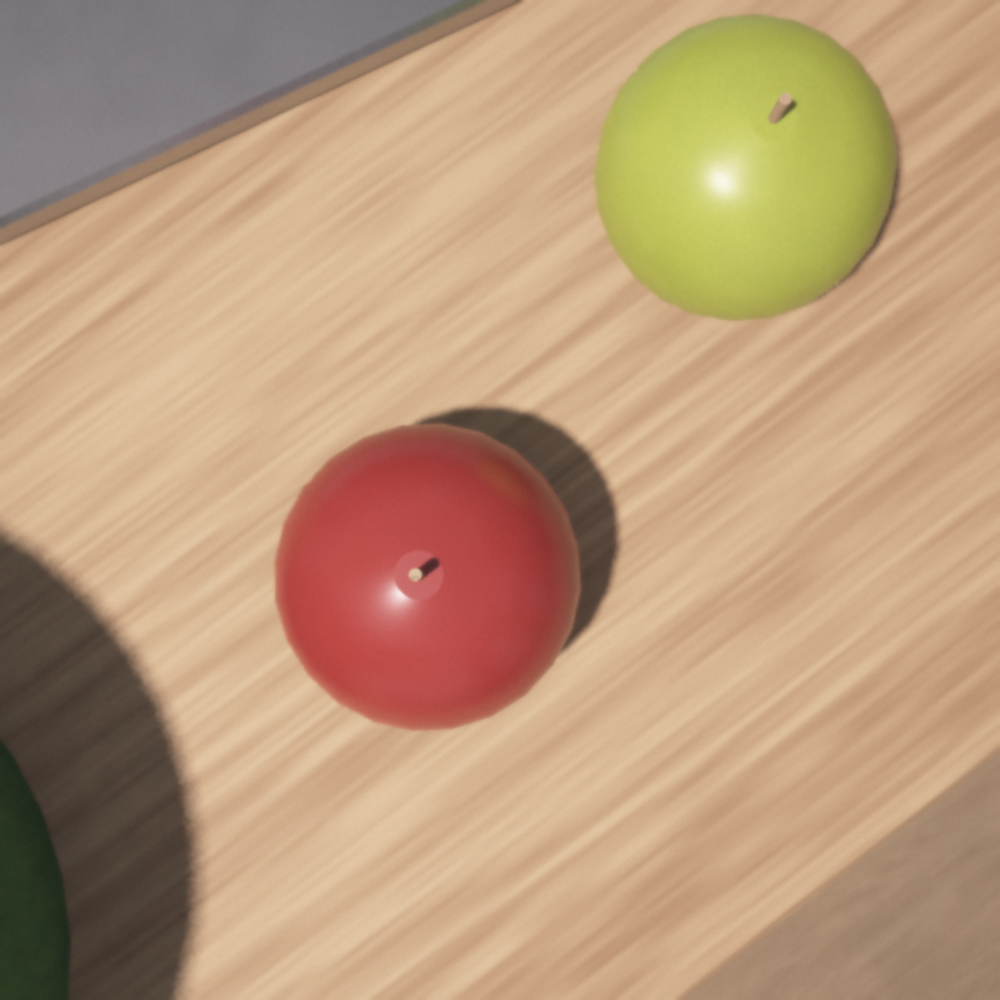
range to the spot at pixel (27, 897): 27.9 cm
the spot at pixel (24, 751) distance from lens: 30.5 cm
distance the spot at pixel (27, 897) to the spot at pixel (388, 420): 14.8 cm
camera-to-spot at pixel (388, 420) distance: 31.1 cm
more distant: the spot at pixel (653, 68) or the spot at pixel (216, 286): The spot at pixel (216, 286)
